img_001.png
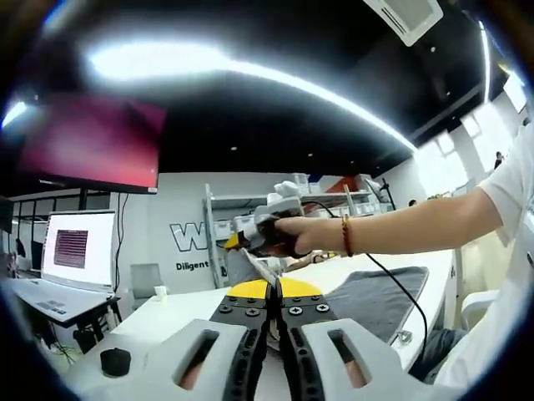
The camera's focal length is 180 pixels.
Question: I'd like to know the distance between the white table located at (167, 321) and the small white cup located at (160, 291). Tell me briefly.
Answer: Best guess: 0.4m.

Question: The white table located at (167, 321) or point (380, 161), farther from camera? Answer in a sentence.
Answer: It would be point (380, 161).

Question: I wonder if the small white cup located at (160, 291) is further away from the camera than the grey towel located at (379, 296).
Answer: Yes.

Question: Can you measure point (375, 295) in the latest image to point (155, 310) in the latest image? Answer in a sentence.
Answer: It comes to 0.8m.

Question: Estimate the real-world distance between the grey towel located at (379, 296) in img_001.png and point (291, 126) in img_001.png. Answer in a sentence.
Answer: That's roughly 2.8m.

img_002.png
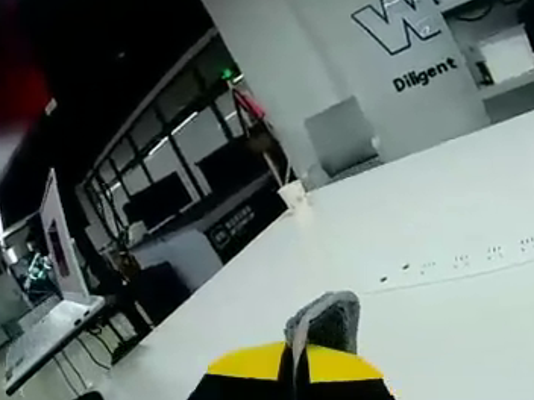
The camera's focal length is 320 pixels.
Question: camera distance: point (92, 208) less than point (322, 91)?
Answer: No.

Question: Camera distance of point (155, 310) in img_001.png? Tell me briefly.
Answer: 0.5m from the camera.

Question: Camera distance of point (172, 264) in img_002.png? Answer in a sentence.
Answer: It's about 2.5m away.

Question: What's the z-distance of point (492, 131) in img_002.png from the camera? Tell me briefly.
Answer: About 0.7m from the camera.

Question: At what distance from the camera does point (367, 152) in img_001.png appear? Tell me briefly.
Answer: 3.9m from the camera.

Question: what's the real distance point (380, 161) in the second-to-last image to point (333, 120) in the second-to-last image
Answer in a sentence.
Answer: It's about 2.8m.

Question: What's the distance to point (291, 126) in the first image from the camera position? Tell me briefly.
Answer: Roughly 2.8m from the viewpoint.

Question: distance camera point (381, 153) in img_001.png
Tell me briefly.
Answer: Roughly 4.1m from the viewpoint.

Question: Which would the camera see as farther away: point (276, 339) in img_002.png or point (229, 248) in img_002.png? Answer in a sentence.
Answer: Point (229, 248) in img_002.png is more distant.

